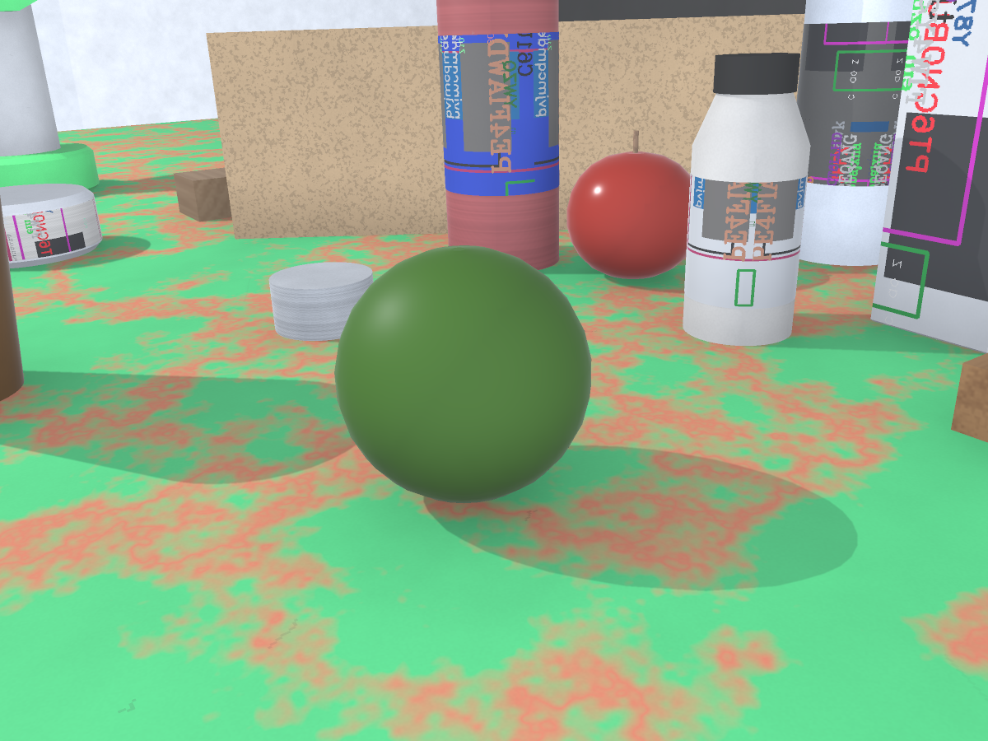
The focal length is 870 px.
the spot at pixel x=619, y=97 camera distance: 51.0 centimetres.
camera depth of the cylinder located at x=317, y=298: 35.2 centimetres.
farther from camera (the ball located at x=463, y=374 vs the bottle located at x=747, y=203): The bottle.
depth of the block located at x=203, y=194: 59.3 centimetres.
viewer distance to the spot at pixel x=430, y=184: 52.9 centimetres.
